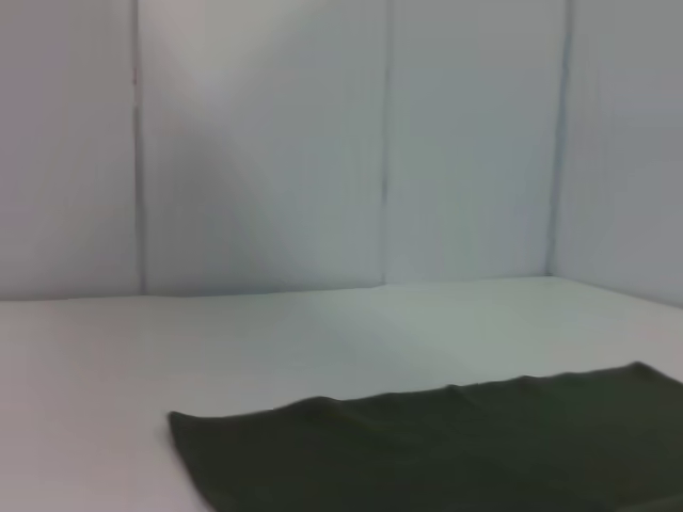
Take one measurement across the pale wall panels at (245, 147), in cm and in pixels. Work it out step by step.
Real size ≈ 36.7 cm
Edge pixels: (144, 147), (382, 147)
Apparent size = 382 − 144 = 238 px
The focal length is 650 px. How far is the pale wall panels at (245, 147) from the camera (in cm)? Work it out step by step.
Depth = focal length × real size / apparent size = 650 × 36.7 / 238 = 100.2 cm
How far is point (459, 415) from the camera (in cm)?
55.5
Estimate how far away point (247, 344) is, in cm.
73.4
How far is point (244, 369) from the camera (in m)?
0.647
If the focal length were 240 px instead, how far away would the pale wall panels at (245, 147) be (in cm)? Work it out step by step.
Depth = focal length × real size / apparent size = 240 × 36.7 / 238 = 37.0 cm
